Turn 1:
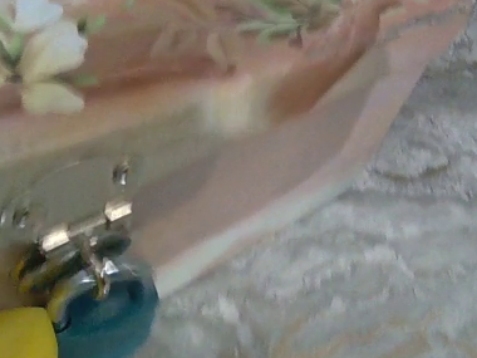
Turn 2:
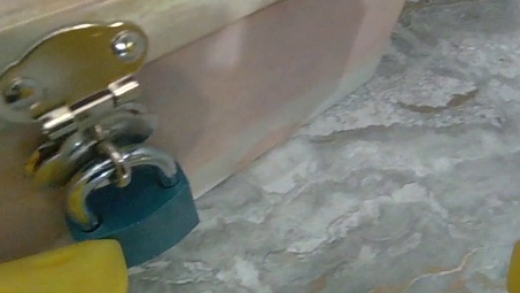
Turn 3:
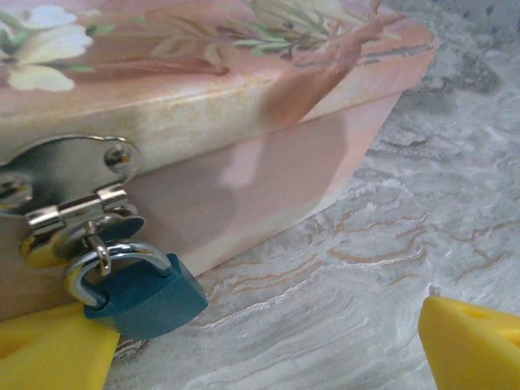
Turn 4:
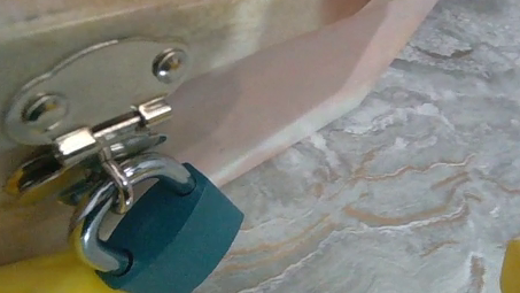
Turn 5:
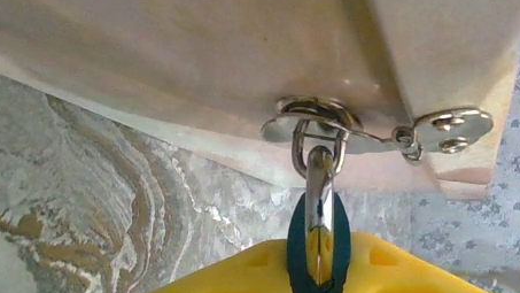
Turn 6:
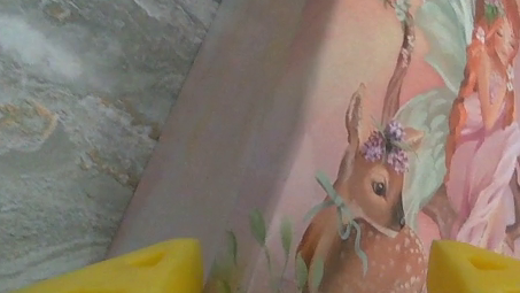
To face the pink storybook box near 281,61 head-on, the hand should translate 0.008 m to the left and 0.028 m up.
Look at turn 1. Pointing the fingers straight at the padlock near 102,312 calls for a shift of 0.034 m to the left and 0.000 m up.
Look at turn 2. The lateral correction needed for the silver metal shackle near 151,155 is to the left.
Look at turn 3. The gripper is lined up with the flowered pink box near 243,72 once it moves 0.005 m to the left and 0.066 m up.
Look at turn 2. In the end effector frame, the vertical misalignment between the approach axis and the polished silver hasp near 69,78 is 0.045 m up.
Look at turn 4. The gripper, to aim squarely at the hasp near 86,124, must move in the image up.
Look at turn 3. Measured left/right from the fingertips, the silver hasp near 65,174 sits 0.034 m to the left.
